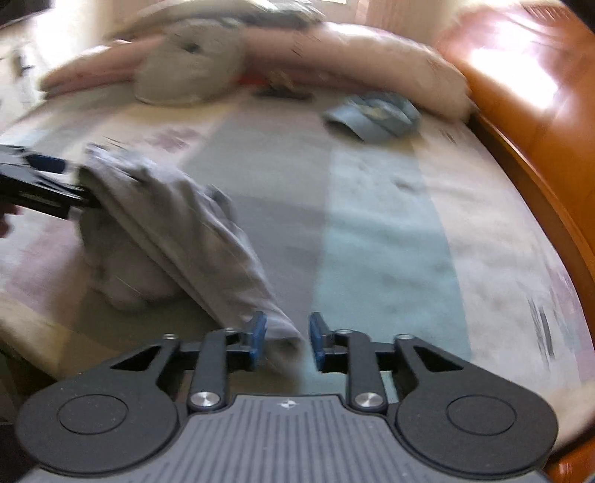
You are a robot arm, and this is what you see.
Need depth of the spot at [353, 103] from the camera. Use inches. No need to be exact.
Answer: 22 in
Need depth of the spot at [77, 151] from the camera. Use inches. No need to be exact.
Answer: 17 in
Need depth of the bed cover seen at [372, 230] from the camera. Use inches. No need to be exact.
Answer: 13 in
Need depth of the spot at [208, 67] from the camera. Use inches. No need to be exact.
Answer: 22 in
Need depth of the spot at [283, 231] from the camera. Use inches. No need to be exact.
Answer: 13 in
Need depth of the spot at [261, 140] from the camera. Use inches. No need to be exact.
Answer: 19 in
